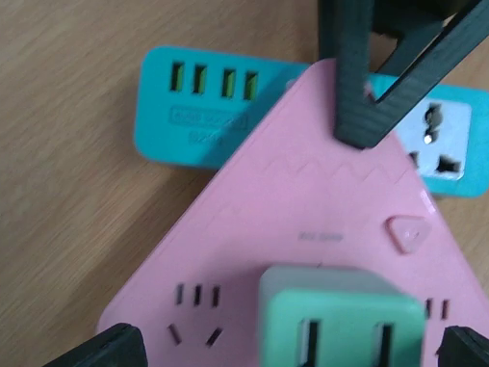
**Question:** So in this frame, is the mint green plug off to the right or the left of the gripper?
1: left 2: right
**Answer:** 2

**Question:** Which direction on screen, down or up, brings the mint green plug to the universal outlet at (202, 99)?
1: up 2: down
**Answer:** 1

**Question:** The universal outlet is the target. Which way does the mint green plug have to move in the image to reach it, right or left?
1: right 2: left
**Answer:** 2

